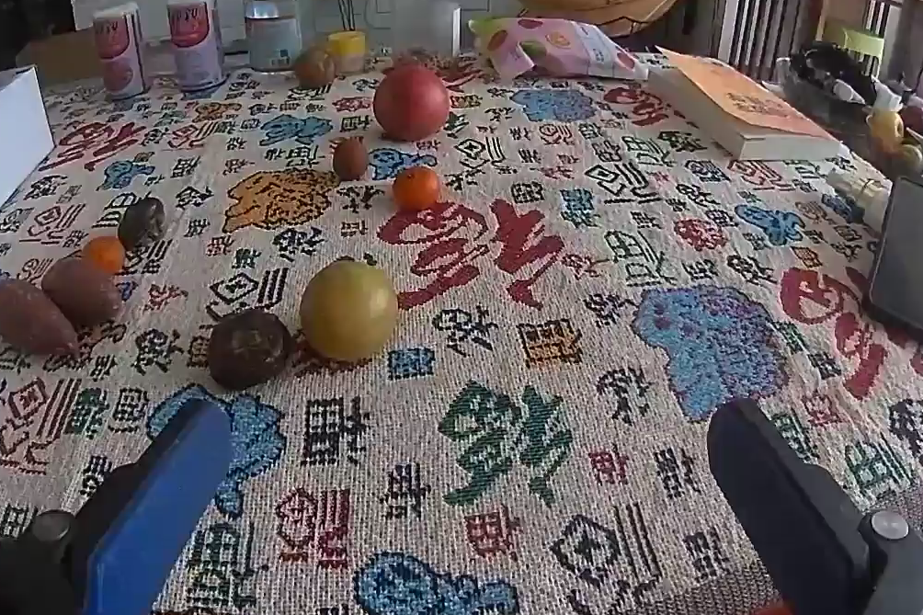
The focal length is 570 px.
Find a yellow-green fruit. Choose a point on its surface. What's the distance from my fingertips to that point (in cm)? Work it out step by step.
Where the fingertips would meet: pixel (470, 395), depth ~ 12.9 cm
Yellow-green fruit: pixel (347, 311), depth ~ 26.8 cm
Ahead = object depth - fingertip depth = 26.8 - 12.9 = 13.9 cm
Right of the fingertips ~ -5.8 cm
Down from the fingertips ~ -0.2 cm
Straight-line distance = sqrt(ahead**2 + right**2 + down**2) = sqrt(13.9**2 + (-5.8)**2 + (-0.2)**2) = 15.1 cm
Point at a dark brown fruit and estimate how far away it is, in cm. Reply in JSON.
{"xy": [30, 323], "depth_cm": 25.7}
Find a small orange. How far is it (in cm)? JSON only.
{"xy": [418, 186], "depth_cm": 40.1}
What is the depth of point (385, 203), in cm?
41.9
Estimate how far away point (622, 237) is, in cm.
38.5
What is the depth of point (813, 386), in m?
0.266
